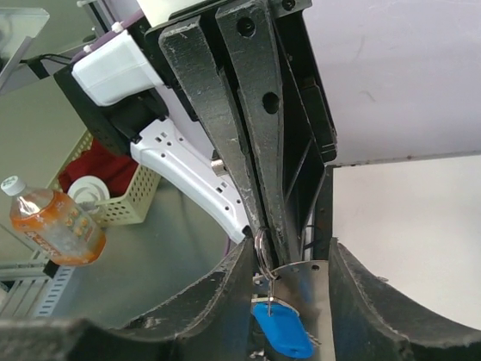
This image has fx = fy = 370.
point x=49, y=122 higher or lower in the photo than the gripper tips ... higher
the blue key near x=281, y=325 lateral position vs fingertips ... 0.4 cm left
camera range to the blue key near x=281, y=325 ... 17.2 cm
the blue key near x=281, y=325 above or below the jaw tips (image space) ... below
